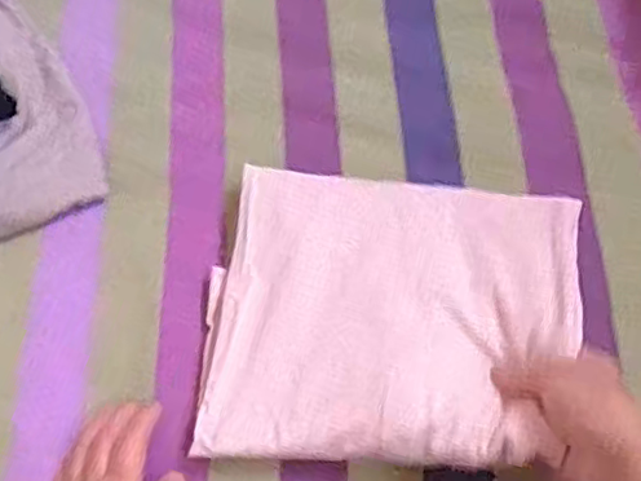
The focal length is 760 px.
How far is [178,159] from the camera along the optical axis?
59.5cm

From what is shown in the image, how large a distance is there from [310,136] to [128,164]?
0.140 m

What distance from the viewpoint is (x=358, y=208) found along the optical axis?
0.528 m

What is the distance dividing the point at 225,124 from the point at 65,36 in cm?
16.1

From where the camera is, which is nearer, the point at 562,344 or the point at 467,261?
the point at 562,344

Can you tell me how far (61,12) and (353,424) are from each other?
0.434 m

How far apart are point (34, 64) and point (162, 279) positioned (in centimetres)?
21.2

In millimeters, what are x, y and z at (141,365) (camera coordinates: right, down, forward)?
(-121, 84, 525)

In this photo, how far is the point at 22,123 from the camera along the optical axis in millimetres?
591

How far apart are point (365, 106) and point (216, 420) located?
0.271 m

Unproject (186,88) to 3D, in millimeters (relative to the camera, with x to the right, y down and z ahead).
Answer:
(-108, -123, 623)

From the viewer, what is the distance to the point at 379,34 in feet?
2.080

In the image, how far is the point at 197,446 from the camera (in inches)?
19.01

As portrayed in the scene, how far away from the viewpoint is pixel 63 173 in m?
0.579

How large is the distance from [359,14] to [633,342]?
13.55 inches

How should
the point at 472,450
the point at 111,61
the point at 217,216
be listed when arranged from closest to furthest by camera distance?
the point at 472,450 → the point at 217,216 → the point at 111,61

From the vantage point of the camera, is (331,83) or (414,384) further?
(331,83)

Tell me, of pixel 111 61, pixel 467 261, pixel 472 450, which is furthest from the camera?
pixel 111 61

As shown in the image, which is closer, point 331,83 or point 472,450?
point 472,450

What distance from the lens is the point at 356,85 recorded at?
0.616 m

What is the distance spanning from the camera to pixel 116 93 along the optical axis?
0.617 m

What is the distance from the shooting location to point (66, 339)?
0.536 metres

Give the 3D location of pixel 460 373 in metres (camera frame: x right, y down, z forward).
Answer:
(0.086, 0.081, 0.464)
